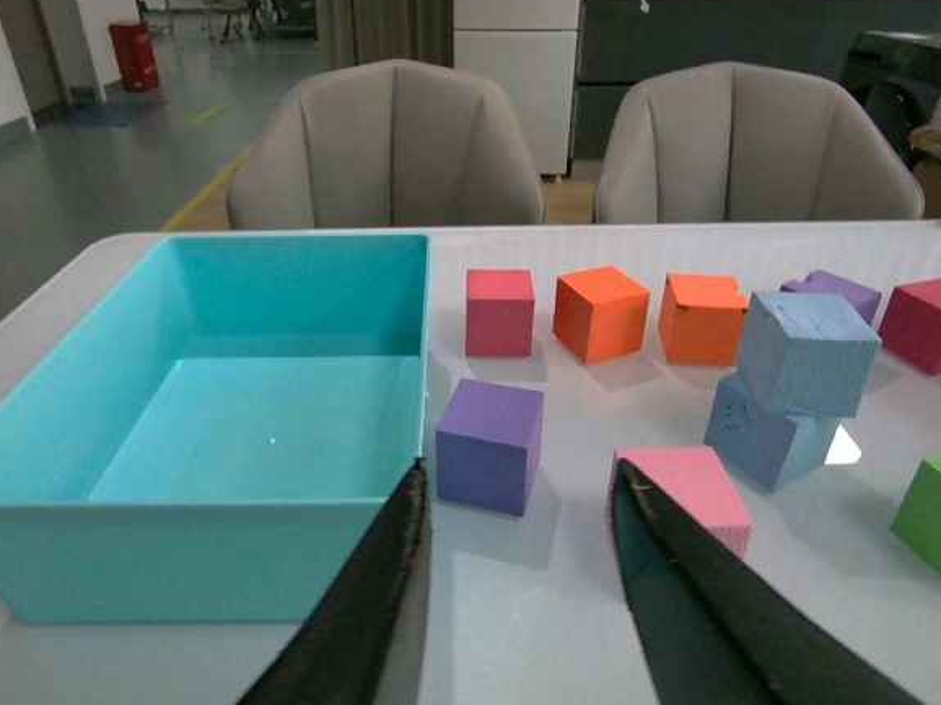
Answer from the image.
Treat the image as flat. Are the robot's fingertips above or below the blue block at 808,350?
In the image, the robot's fingertips are below the blue block at 808,350.
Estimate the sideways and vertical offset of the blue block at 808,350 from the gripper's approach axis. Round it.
The sideways and vertical offset from the gripper's axis to the blue block at 808,350 is 21 cm to the right and 14 cm down.
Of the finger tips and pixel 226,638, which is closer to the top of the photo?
The finger tips are nearer the top of the photo than pixel 226,638.
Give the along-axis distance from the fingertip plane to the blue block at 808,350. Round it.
25 cm in the pointing direction.
